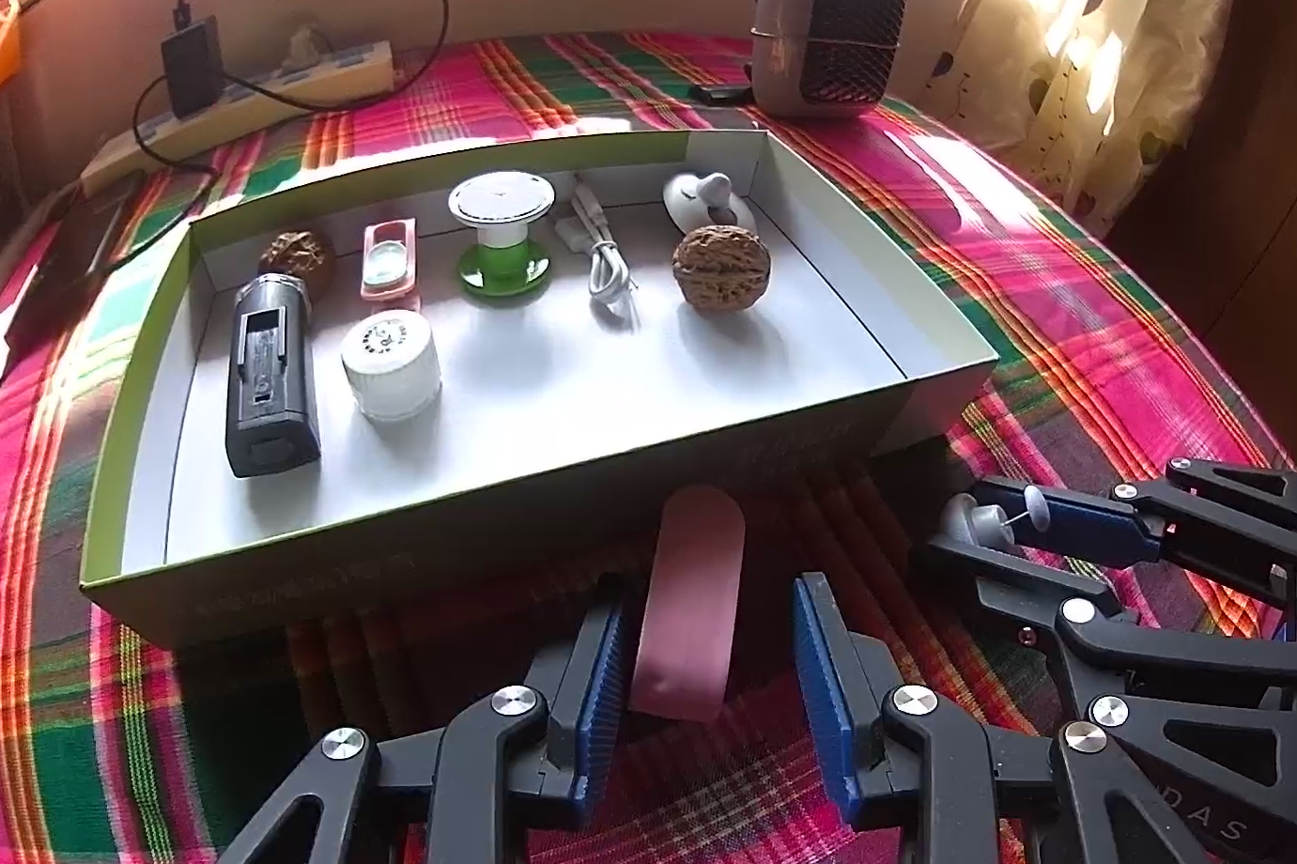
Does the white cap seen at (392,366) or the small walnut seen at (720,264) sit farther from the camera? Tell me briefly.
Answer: Farther: the small walnut
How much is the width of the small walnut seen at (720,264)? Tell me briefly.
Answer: Looks like 31 mm.
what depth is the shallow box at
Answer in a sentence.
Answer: Its depth is about 157 mm.
